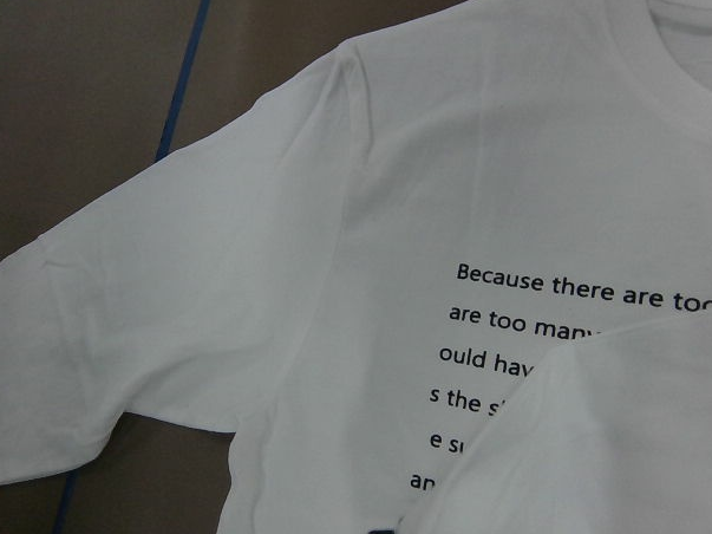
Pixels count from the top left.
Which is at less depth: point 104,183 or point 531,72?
Point 531,72 is closest.

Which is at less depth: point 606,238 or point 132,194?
Point 606,238 is closest.

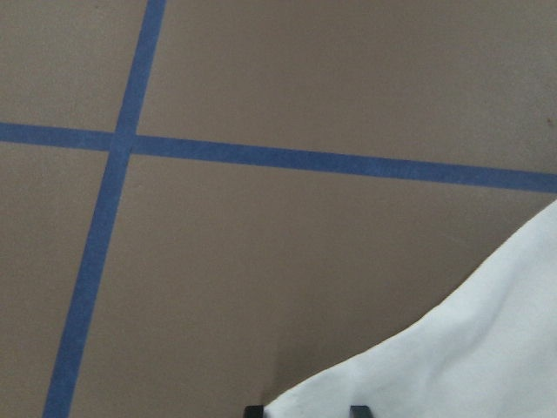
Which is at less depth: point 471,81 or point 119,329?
Point 119,329 is closest.

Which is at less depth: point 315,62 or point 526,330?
Point 526,330 is closest.

